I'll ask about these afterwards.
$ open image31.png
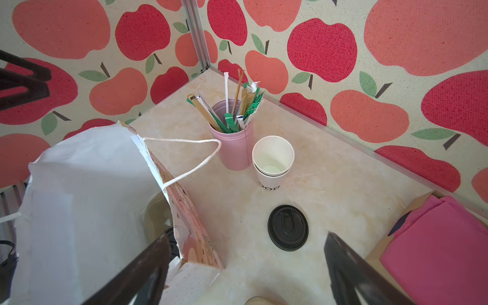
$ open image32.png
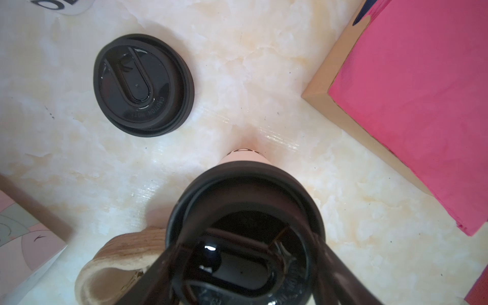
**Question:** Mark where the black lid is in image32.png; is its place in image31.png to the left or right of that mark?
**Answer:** right

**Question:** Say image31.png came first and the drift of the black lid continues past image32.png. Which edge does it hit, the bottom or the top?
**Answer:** the top

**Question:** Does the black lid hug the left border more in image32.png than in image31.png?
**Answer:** yes

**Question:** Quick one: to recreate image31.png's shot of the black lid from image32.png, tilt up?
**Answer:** yes

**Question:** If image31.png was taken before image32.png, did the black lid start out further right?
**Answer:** yes

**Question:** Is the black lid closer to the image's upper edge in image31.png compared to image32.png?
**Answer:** no

